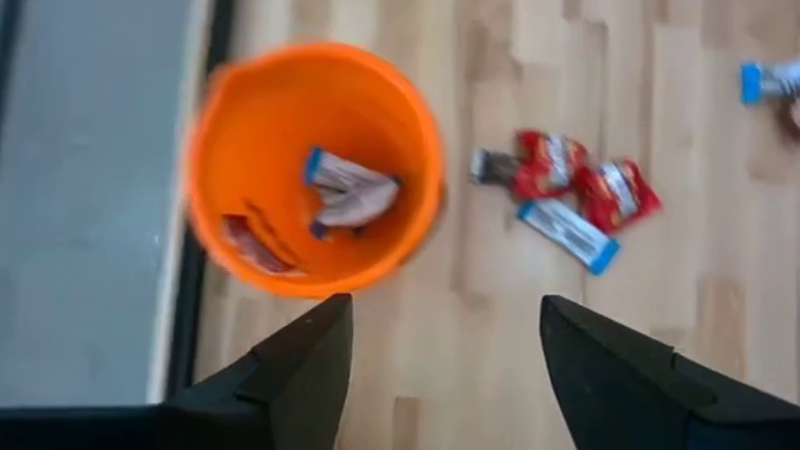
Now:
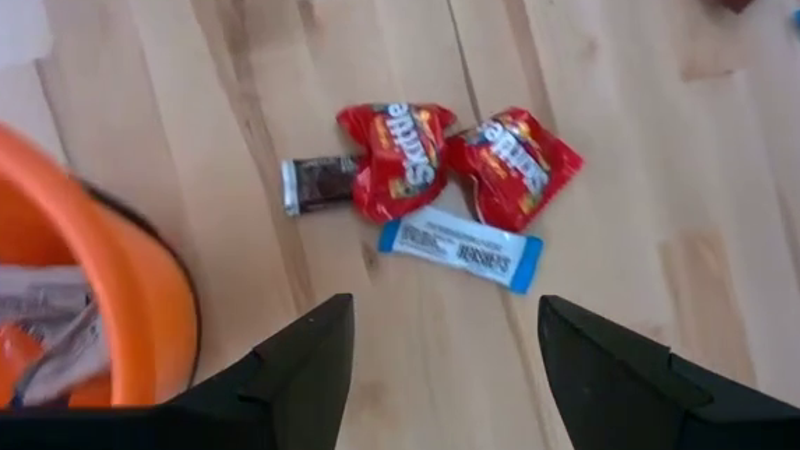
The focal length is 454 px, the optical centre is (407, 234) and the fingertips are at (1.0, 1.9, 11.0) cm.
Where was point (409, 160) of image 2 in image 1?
[555, 169]
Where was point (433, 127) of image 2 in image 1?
[576, 155]
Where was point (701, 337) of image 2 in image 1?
[711, 350]
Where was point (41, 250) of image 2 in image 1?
[346, 150]
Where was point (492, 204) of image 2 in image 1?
[594, 212]
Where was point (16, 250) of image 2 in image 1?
[334, 146]
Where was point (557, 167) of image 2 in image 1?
[644, 203]
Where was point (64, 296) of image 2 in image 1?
[347, 179]
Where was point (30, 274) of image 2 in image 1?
[338, 161]
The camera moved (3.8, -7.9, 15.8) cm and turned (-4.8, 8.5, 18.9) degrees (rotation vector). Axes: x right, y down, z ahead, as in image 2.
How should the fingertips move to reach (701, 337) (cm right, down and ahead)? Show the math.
Match in image 1: (711, 350)
Lens distortion: small
Without the rotation = (711, 350) rotated by (4.8, -8.5, -18.9) degrees = (633, 219)
Disparity in y = 219 − 337 = -118 px
Pixels from centre = 219 − 234 = -15 px
Depth = (focal length × move down − pixels from centre × move ahead) / disparity = (454 × (-7.9) − (-15) × 15.8) / (-118) = (-3586.6 − (-237)) / (-118) = -3349.6 / (-118) = 28.4 cm
Right of the camera ≈ 18.6 cm
Down from the camera ≈ 6.5 cm
Offset = (right, down, depth) − fingertips = (18.6, 6.5, 28.4) − (1.0, 1.9, 11.0) = (17.6, 4.6, 17.4) cm
Between the fingers? no
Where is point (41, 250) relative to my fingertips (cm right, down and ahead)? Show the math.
Match in image 1: (346, 150)
Lens distortion: small
Without the rotation = (346, 150) rotated by (4.8, -8.5, -18.9) degrees = (243, 144)
Disparity in x = 243 − 41 = 202 px
Pixels from centre = 243 − 407 = -164 px
Depth = (focal length × move right − pixels from centre × move ahead) / disparity = (454 × 3.8 − (-164) × 15.8) / 202 = (1725.2 − (-2591.2)) / 202 = 4316.4 / 202 = 21.4 cm
Right of the camera ≈ -17.5 cm
Down from the camera ≈ 0.8 cm
Offset = (right, down, depth) − fingertips = (-17.5, 0.8, 21.4) − (1.0, 1.9, 11.0) = (-18.5, -1.1, 10.4) cm
Between the fingers? no
